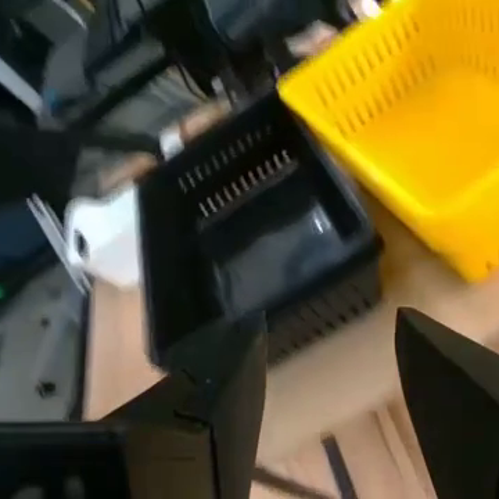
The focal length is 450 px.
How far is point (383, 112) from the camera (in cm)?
28.7
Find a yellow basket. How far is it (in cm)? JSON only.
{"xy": [476, 101], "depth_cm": 25.8}
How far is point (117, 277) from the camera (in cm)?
60.2
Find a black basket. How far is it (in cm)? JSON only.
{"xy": [261, 240], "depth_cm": 28.3}
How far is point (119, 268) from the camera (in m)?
0.589
